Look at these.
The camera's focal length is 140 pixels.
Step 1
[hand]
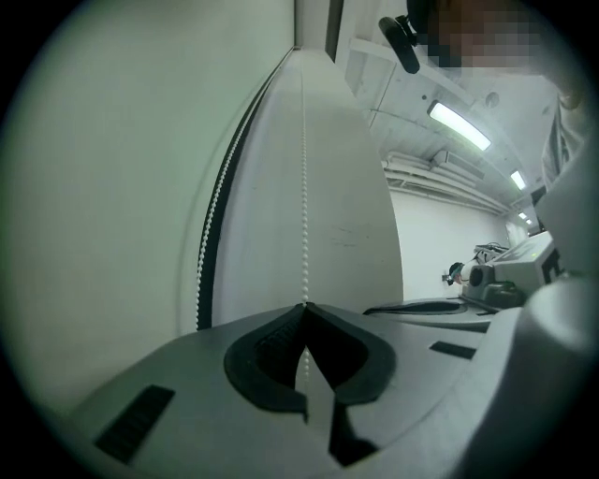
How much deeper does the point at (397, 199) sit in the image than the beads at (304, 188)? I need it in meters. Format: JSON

{"estimate_m": 1.730}

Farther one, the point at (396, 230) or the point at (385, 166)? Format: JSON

{"estimate": "point at (385, 166)"}

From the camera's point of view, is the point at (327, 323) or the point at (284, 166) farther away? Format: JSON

{"estimate": "point at (284, 166)"}

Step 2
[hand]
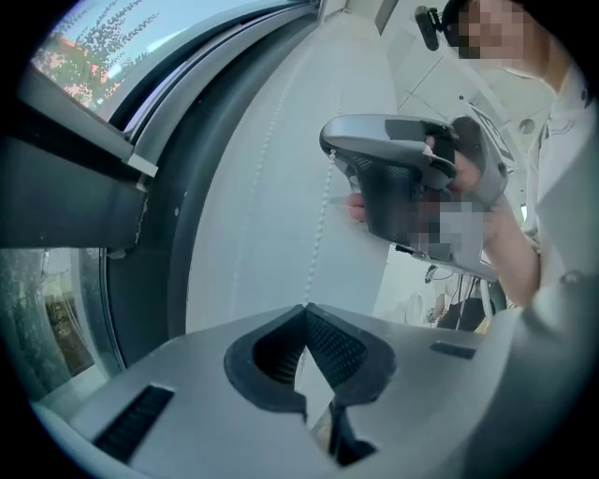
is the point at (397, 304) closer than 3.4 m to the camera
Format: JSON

{"estimate": true}

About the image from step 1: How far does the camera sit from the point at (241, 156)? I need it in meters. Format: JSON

{"estimate_m": 0.189}

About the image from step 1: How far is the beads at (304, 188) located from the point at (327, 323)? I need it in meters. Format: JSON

{"estimate_m": 0.149}

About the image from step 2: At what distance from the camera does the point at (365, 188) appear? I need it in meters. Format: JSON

{"estimate_m": 0.103}

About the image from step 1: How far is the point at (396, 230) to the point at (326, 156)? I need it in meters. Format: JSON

{"estimate_m": 0.142}

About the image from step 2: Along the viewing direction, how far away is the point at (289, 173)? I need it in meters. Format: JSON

{"estimate_m": 0.154}

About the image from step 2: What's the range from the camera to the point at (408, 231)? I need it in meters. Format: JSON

{"estimate_m": 0.104}

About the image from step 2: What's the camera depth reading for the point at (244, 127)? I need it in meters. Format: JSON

{"estimate_m": 0.148}

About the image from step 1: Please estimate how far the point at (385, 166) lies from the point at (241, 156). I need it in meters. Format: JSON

{"estimate_m": 1.874}

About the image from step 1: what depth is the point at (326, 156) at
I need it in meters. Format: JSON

{"estimate_m": 0.188}

